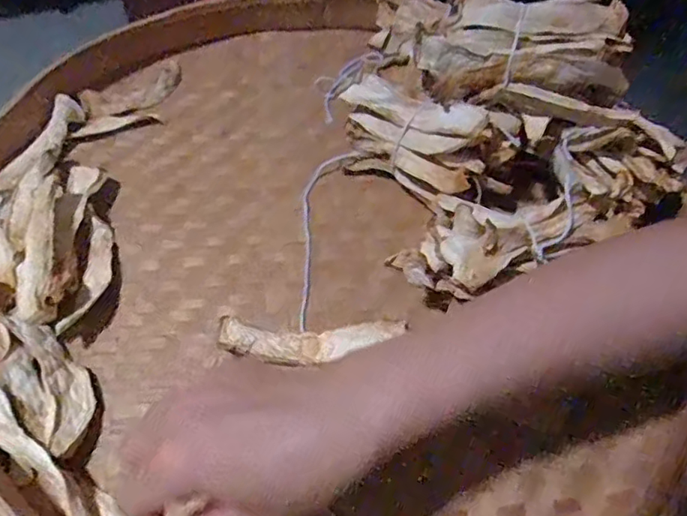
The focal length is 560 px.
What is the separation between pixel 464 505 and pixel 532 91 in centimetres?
28.1

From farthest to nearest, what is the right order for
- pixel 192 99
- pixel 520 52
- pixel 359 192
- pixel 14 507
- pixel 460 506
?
pixel 192 99, pixel 359 192, pixel 520 52, pixel 460 506, pixel 14 507

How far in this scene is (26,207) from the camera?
431 mm

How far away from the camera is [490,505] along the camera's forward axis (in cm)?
34.9

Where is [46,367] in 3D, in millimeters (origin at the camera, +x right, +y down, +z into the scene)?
(-196, 72, 372)

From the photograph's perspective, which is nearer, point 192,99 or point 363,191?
point 363,191

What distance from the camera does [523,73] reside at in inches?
15.42

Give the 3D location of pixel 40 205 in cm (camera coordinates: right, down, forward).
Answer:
(-22.7, -3.9, 42.1)

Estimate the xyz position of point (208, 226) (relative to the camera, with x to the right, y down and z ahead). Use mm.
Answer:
(-106, -25, 442)

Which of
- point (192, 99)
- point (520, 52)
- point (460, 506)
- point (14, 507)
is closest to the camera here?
point (14, 507)

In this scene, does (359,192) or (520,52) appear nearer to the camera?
(520,52)

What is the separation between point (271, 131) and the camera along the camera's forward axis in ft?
1.678

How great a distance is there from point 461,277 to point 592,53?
6.99 inches

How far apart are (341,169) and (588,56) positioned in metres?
0.203

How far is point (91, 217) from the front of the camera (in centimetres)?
44.1

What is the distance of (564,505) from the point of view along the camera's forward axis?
0.347 meters

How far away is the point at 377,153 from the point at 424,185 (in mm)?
52

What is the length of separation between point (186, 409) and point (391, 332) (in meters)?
0.166

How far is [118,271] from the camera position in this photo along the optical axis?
42.5cm

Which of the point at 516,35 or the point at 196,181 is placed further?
the point at 196,181

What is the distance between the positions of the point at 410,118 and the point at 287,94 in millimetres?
155

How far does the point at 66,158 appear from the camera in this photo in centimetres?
49.9

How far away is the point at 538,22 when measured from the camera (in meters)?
0.387
